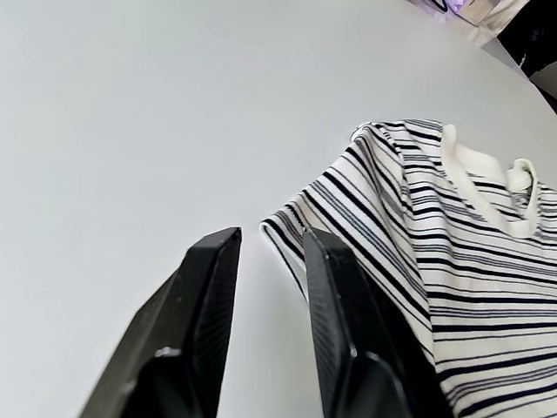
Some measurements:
Who's farther from the camera here, point [540, 367] or point [201, 242]?
Answer:
point [540, 367]
Estimate the camera's range to point [448, 187]. Answer in m. Just the number.
Answer:
0.218
Is the camera more than 0.08m away from point [488, 290]? Reply YES or NO.
Answer:
YES.
Which is farther out, point [85, 271] or point [497, 400]?
Answer:
point [497, 400]
Compute the norm of the vector from point [497, 400] to point [273, 298]. Answer in m. Just the number.
Answer:
0.145
Measure the straight-line distance from point [488, 290] to point [201, 242]. Answer in m. Just the number.
Answer:
0.206
I'd like the distance from the camera to point [273, 298]. Answer in m. Just the number.
Answer:
0.121
What's the straight distance from point [540, 367] over to point [448, 187] (m)? Just the number.
Answer:
0.139
